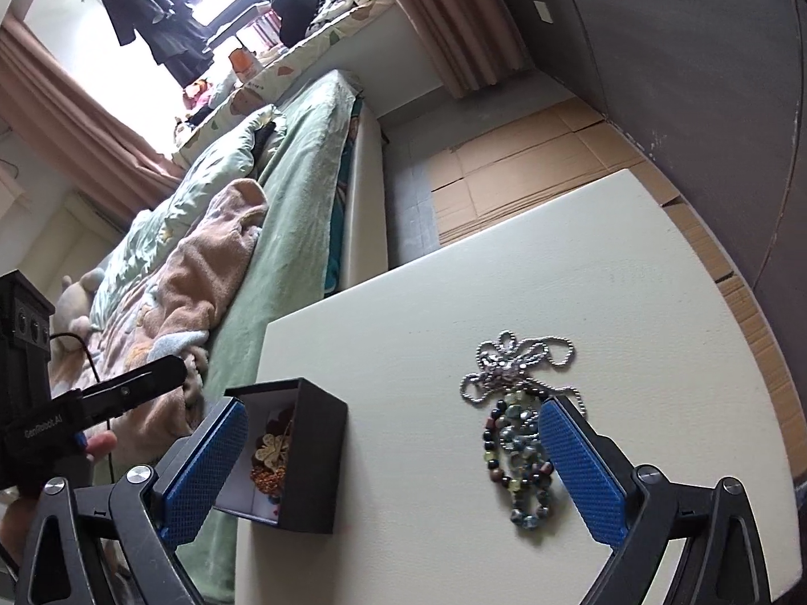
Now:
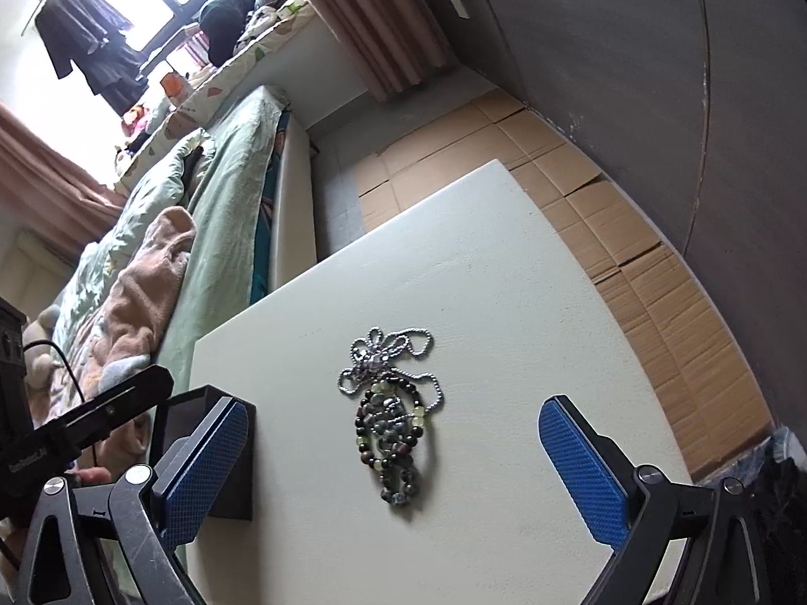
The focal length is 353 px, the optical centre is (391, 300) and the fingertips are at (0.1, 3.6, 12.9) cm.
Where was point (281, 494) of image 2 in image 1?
[375, 507]
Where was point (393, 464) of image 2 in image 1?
[532, 484]
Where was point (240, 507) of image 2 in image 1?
[317, 519]
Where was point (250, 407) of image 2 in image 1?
[340, 405]
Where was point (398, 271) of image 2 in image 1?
[532, 272]
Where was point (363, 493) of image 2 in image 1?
[484, 514]
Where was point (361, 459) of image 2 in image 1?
[490, 477]
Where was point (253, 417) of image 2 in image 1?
[345, 417]
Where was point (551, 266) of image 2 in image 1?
[693, 285]
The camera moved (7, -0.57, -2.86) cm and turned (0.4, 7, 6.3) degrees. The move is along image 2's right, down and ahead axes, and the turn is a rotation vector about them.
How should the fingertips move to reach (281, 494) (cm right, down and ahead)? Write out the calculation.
In image 1: (375, 507)
Lens distortion: too large to triangulate
Depth ≈ 25.0 cm
Right of the camera ≈ -9.1 cm
Down from the camera ≈ 16.1 cm
From the fingertips = (right, down, depth) - fingertips = (-9.1, 16.1, 25.0) - (0.1, 3.6, 12.9) = (-9.2, 12.5, 12.1) cm
If I closed now, would that point be between the fingertips? no
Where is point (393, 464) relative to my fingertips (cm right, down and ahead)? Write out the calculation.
In image 1: (532, 484)
Lens distortion: too large to triangulate
Depth ≈ 20.9 cm
Right of the camera ≈ 0.1 cm
Down from the camera ≈ 10.5 cm
From the fingertips = (right, down, depth) - fingertips = (0.1, 10.5, 20.9) - (0.1, 3.6, 12.9) = (0.0, 6.9, 8.0) cm
If I closed now, would that point be between the fingertips? no
